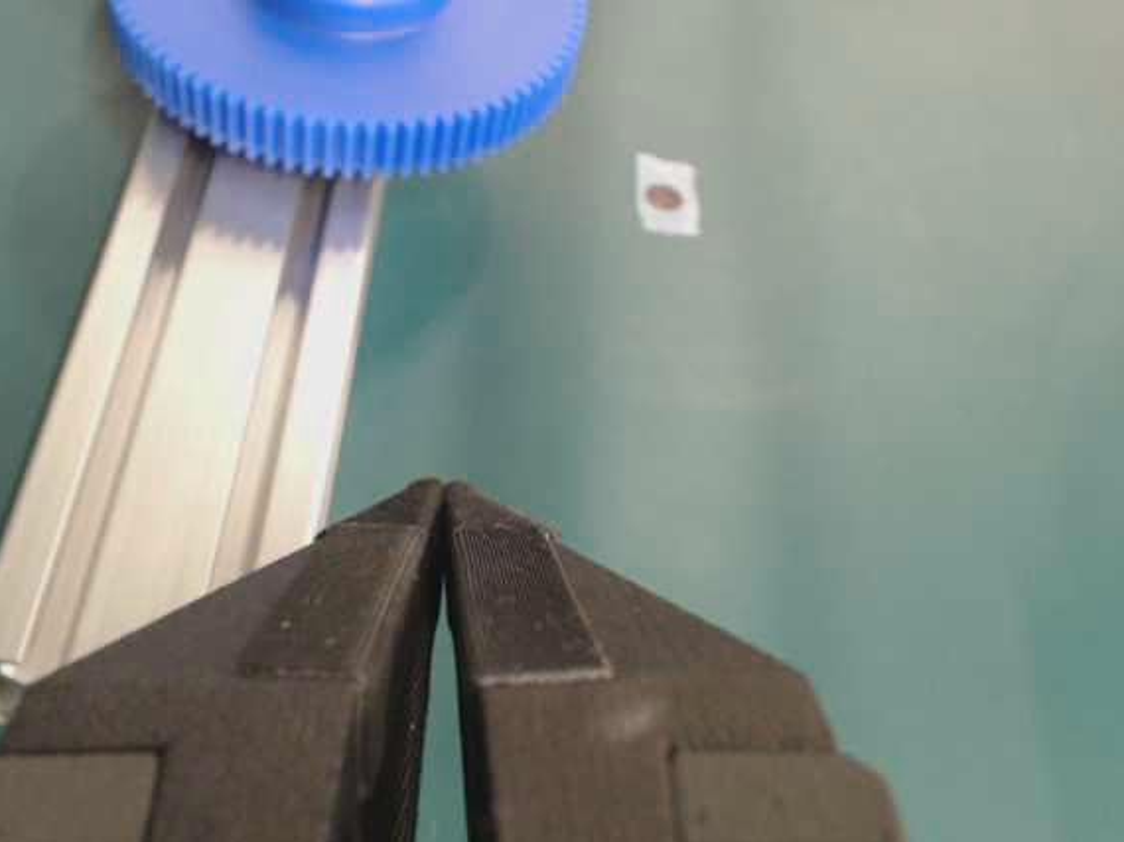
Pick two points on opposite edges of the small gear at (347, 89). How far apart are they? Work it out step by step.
True span ≈ 11.3 cm
Edges: (142, 89), (566, 89)
Apparent span = 566 - 142 = 424 px
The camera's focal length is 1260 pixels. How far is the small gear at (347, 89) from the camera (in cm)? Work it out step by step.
Distance from the camera = focal length * true span / apparent span = 1260 * 11.3 / 424 = 33.6 cm
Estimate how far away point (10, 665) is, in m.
0.25
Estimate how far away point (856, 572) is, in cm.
32.0
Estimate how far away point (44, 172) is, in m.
0.36
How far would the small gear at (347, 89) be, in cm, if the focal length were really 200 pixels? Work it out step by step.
Distance from the camera = focal length * true span / apparent span = 200 * 11.3 / 424 = 5.3 cm
